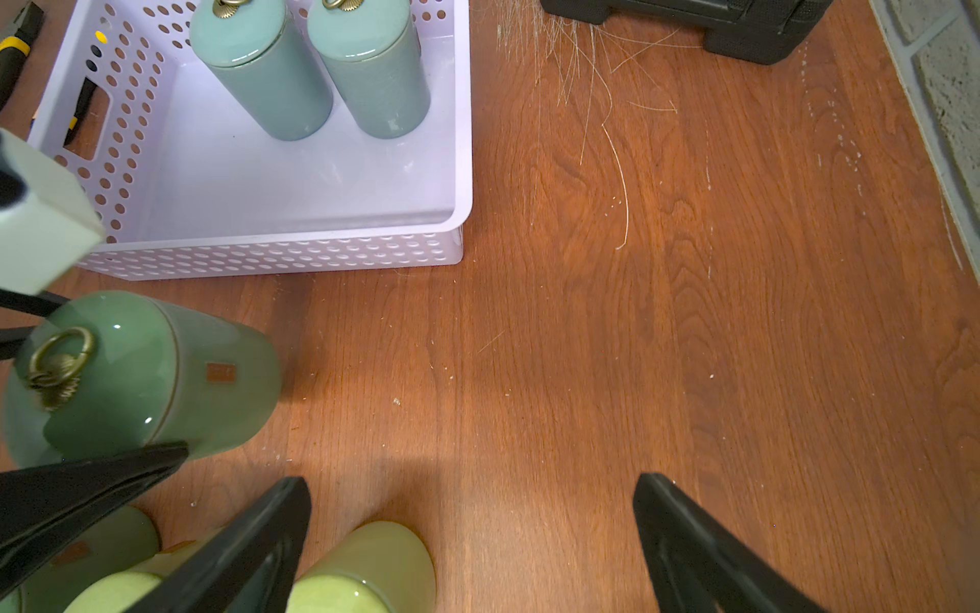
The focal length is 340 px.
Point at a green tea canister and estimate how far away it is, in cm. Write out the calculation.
Position in the image: (143, 381)
Edges: (139, 295), (145, 445)
Apparent size = sqrt((145 - 139)^2 + (445 - 295)^2) = 150 px
Actual size: about 6.4 cm
Distance from the camera = focal length * actual size / apparent size = 340 * 6.4 / 150 = 14.5 cm
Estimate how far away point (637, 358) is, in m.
0.260
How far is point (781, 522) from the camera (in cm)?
22.8
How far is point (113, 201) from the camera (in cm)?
30.3
